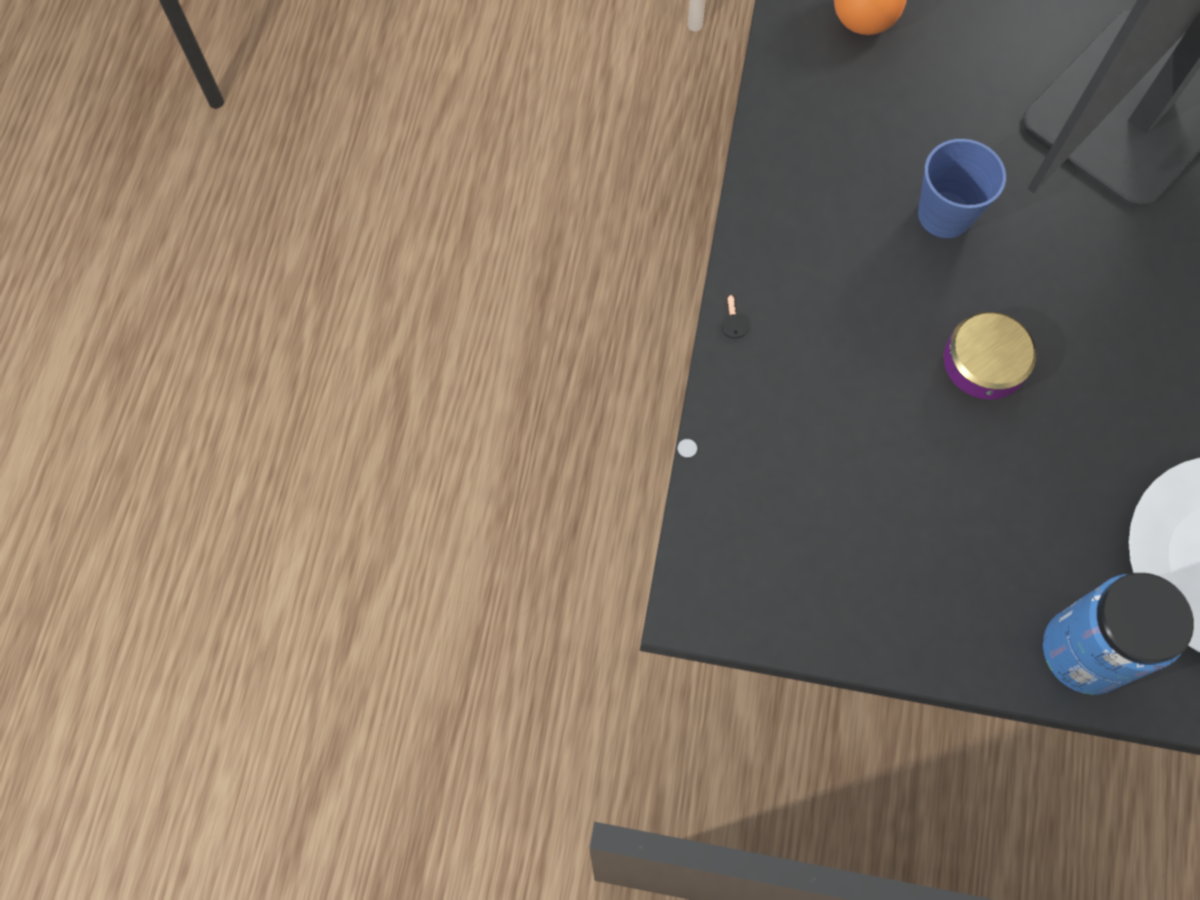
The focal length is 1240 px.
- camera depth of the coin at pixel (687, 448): 1.2 m
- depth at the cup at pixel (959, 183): 1.3 m
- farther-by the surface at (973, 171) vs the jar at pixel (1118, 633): 0.3 m
